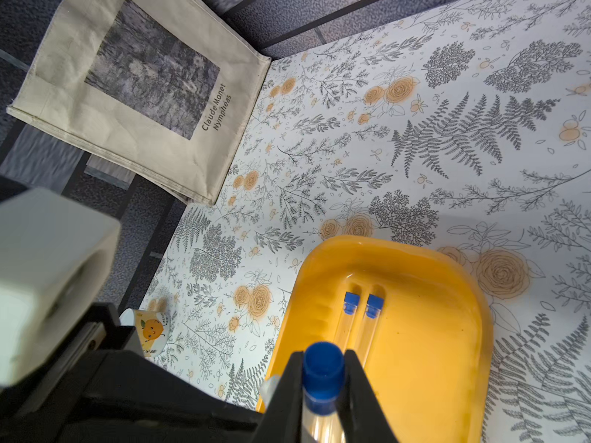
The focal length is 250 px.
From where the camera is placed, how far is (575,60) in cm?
21.1

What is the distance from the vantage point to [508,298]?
0.187m

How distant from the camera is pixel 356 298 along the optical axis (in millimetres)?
257

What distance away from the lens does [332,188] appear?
349 millimetres

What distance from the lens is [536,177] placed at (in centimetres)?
20.1

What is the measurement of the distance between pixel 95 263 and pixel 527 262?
270 millimetres

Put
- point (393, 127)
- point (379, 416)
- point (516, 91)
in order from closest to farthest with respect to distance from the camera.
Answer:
point (379, 416)
point (516, 91)
point (393, 127)

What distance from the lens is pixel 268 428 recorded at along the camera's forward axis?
0.062m

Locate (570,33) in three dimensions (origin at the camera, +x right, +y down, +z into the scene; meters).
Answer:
(0.272, -0.174, 0.220)

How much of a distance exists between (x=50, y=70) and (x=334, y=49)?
1.476ft

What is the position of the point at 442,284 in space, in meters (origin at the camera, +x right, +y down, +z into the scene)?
(0.134, 0.053, 0.212)

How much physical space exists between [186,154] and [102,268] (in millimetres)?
493

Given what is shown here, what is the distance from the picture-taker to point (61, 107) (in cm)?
42.9

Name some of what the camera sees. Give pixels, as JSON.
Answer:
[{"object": "yellow tray", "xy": [402, 249]}]

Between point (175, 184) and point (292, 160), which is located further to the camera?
point (175, 184)

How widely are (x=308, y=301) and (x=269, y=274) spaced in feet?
0.411

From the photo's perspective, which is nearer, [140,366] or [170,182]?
[140,366]

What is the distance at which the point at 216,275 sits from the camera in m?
0.451
